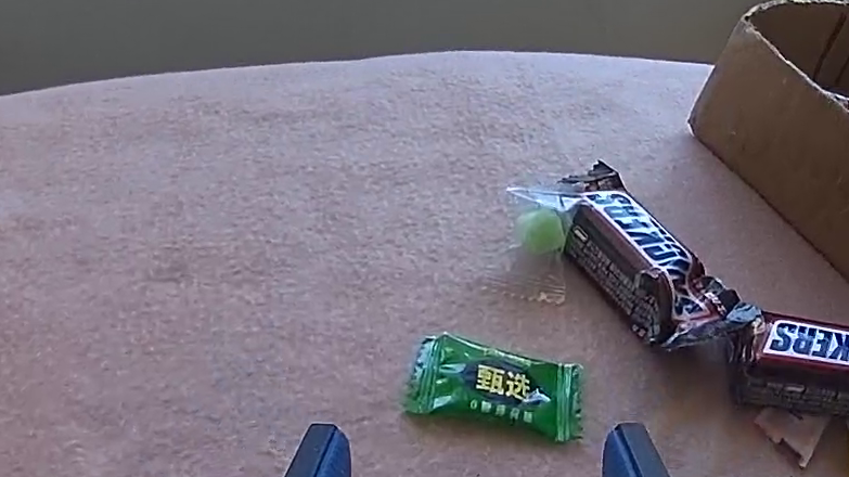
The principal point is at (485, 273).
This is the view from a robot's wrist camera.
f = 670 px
Q: What translation vector, in inches, points from the camera to the small green candy packet? Axes: x right, y down, z forward.
A: (-0.2, 1.2, 6.8)
Q: in camera coordinates (x right, y down, z forward), what is the position of the pale green sweet? use inches.
A: (0.8, -0.4, 8.0)
